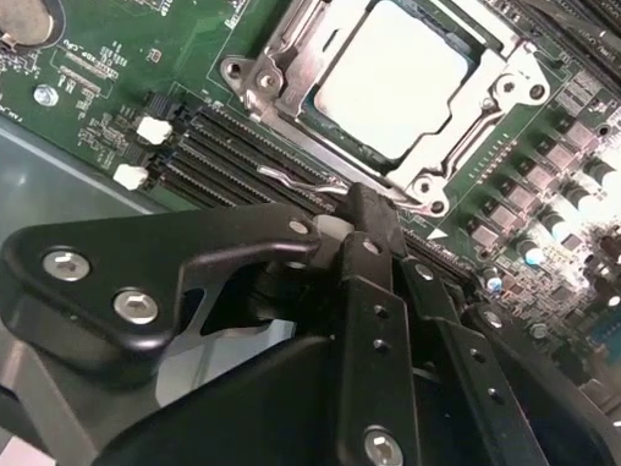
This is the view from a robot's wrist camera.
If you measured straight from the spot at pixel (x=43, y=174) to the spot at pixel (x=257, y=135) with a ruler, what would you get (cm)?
8.0 cm
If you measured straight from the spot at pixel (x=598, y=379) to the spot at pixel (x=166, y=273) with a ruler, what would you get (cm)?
21.2 cm
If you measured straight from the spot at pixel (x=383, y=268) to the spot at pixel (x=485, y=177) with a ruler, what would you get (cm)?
9.8 cm
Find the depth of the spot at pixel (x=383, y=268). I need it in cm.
11.5 cm
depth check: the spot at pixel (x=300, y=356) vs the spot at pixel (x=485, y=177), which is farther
The spot at pixel (x=485, y=177)
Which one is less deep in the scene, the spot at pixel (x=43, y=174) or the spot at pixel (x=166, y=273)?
The spot at pixel (x=166, y=273)
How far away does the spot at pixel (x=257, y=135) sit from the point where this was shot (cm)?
18.6 cm
